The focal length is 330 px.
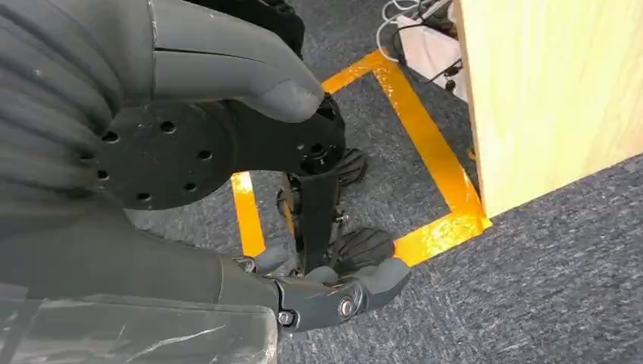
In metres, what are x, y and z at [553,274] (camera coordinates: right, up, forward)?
(0.413, -0.162, 0.579)

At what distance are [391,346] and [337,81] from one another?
74.5cm

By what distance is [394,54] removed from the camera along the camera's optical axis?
967 mm

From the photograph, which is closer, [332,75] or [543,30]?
[543,30]

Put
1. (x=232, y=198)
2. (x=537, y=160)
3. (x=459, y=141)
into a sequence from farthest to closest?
(x=232, y=198)
(x=459, y=141)
(x=537, y=160)

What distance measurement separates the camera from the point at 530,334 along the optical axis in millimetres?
558

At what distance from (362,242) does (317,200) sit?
309 millimetres

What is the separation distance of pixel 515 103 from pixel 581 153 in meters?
0.255

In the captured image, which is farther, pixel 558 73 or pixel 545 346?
pixel 545 346

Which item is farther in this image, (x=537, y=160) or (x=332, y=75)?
(x=332, y=75)

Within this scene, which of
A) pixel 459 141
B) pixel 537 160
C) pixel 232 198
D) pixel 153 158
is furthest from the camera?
pixel 232 198

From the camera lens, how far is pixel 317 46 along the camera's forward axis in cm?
112.9

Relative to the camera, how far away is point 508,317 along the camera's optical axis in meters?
0.580

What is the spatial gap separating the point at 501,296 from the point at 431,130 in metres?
0.402

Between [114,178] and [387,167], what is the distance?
65.5cm

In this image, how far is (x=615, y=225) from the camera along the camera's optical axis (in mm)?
574

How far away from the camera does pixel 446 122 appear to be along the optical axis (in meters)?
0.799

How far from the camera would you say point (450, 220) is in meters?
0.695

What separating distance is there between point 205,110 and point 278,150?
0.417ft

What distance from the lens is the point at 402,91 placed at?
89.5 cm

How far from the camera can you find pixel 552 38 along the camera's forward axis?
344mm

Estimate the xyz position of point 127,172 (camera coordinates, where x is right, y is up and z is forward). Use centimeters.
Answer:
(-14.3, 0.9, 24.0)

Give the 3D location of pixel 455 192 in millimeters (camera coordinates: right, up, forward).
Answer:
(291, -19, 715)
